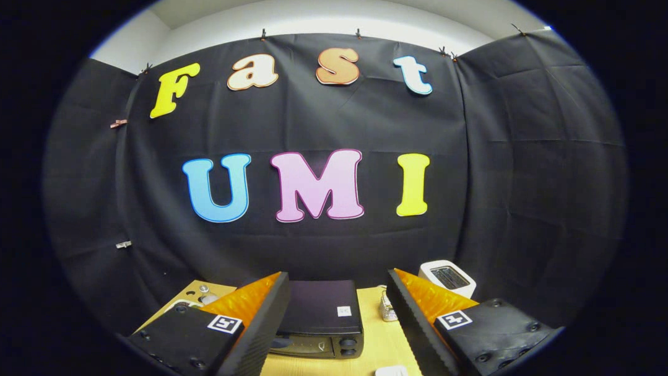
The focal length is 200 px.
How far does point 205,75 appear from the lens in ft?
2.27

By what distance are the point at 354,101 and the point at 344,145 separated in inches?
9.20

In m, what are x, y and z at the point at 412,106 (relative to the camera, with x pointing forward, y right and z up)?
(0.820, 0.359, 0.436)

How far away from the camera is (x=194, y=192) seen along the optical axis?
2.360 ft

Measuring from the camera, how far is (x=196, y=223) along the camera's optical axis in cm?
72.4

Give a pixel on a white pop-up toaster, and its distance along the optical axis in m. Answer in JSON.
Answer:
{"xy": [447, 278], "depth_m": 0.458}

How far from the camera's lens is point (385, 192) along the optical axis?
812 mm

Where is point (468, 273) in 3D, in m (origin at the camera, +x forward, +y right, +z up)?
(0.804, 0.710, -0.513)

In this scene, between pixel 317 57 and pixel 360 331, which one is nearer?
pixel 360 331

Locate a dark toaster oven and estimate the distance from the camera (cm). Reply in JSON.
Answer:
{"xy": [320, 319], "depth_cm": 33.7}

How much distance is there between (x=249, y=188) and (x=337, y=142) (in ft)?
1.33

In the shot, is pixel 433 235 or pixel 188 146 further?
pixel 433 235

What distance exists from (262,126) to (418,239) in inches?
34.25

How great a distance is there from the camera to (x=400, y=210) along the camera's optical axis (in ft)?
2.70

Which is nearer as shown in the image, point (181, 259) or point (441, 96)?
point (181, 259)

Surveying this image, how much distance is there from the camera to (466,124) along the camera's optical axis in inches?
33.36

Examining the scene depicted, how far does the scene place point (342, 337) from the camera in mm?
280

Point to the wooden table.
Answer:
(316,375)

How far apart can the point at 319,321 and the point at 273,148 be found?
0.68 meters

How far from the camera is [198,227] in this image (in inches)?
28.56
